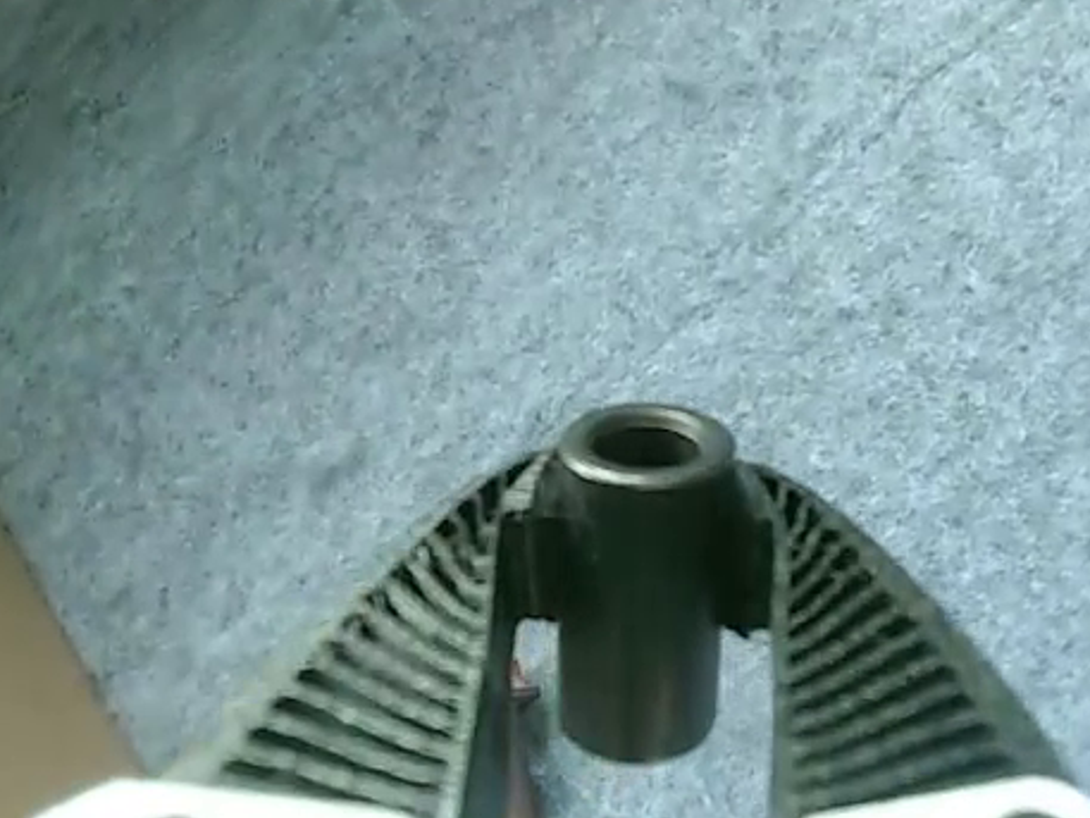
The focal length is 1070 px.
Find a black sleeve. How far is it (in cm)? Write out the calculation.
Pixel: (635, 590)
Endpoints: (647, 406), (647, 761)
Span in pixels = 761 − 406 = 355 px
Real span ≈ 3.8 cm
Distance = focal length × real span / span in pixels = 1070 × 3.8 / 355 = 11.5 cm
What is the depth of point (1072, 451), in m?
0.209
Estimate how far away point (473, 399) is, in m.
0.258
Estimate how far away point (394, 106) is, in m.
0.306
